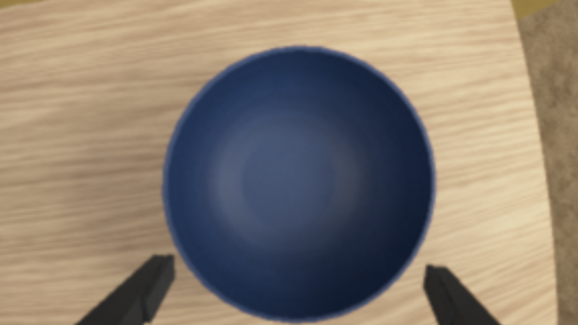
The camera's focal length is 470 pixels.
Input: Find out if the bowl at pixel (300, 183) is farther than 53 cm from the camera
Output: no
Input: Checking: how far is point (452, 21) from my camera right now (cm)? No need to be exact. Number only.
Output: 34
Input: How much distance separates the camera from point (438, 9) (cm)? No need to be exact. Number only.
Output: 34
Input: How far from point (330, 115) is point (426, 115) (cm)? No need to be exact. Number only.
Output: 8
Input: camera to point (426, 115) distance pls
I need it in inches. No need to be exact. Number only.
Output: 13
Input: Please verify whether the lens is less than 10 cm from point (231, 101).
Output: no
